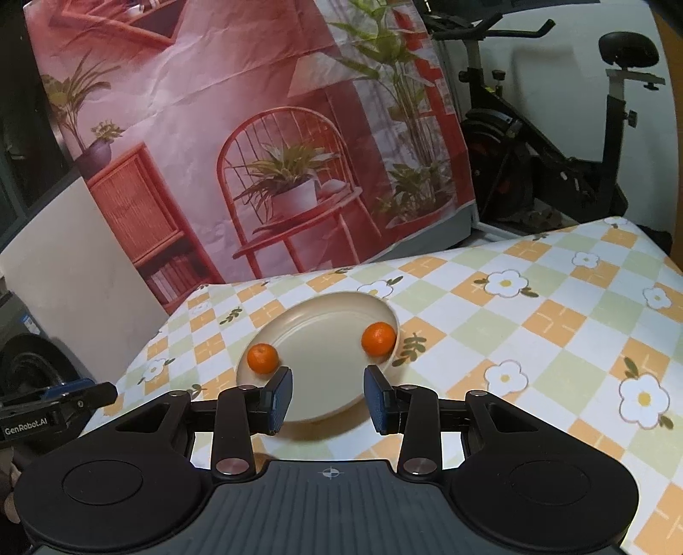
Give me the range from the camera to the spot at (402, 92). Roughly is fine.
36 in
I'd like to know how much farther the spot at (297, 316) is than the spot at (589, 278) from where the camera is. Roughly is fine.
6 in
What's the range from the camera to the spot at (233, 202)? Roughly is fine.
34 in
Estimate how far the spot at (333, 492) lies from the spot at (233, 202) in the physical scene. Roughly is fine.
36 in
